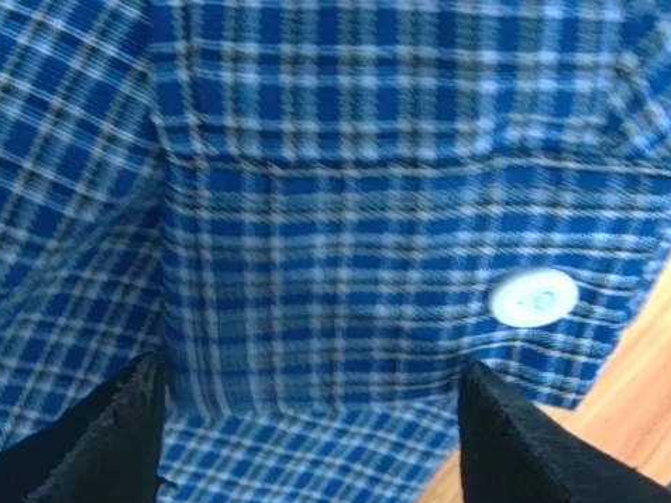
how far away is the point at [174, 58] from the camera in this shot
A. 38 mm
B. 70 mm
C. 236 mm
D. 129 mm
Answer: D
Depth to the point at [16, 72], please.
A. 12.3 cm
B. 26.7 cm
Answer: A
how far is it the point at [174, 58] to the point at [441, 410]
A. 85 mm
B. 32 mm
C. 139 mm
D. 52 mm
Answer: A
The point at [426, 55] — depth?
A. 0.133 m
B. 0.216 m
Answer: A
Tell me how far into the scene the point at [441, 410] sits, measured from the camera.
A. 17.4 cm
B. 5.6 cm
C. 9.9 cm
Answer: A
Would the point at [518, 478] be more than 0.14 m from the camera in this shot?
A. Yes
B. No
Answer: B
